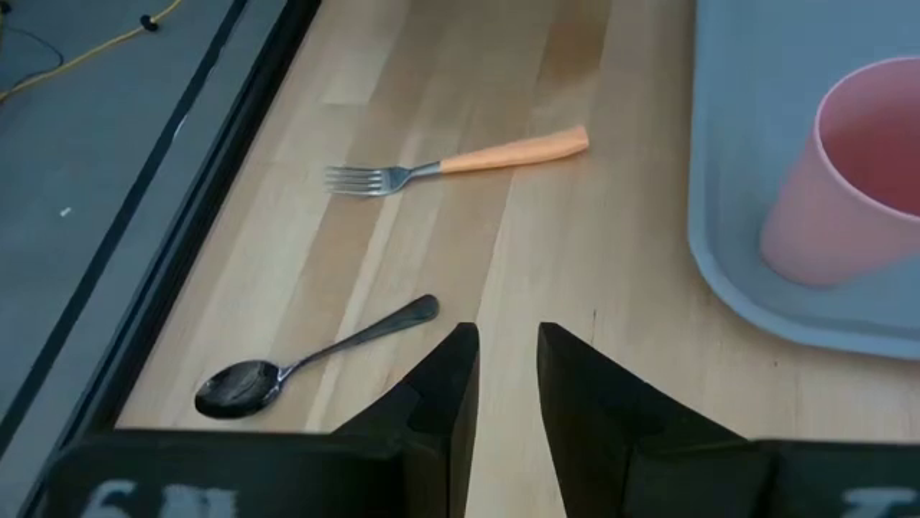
If you cut the photo vertically between the orange handle near [561, 144] and the pink cup, would the pink cup be on the left-hand piece?
1: yes
2: no

2: no

Panning a tight window horizontally from the orange handle near [561, 144] toward the pink cup: is that a pan to the left or right?
1: right
2: left

1: right

Starting a slow downward pan at the top of the picture, which would a viewer see before the other: the pink cup or the orange handle near [561, 144]?
1: the orange handle
2: the pink cup

1: the orange handle

If you set aside whichever of the orange handle near [561, 144] and the pink cup is farther from the camera, is the pink cup what remains?
1: yes
2: no

1: yes

If the only one of the thin handle near [420, 311] and the pink cup left unmoved is the one nearest the lens, is the thin handle near [420, 311] left unmoved?
1: no
2: yes

1: no

